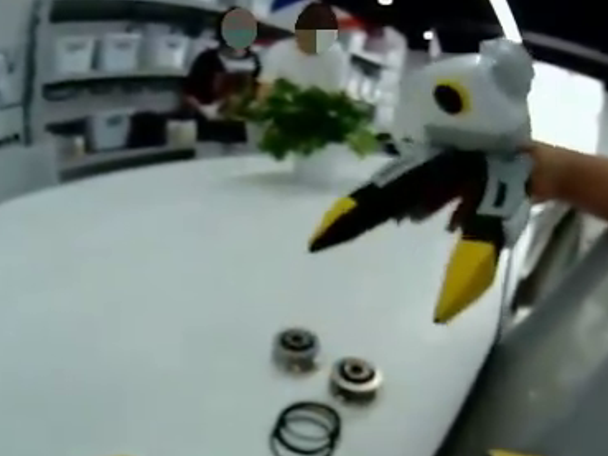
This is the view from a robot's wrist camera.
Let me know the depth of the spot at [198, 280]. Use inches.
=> 16.4 in.
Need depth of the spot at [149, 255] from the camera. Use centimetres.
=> 47.3 cm.
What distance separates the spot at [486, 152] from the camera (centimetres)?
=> 21.7 cm.
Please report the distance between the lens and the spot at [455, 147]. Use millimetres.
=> 240 mm.
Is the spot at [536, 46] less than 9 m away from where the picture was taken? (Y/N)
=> Y.
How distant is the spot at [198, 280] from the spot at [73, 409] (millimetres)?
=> 231 mm.
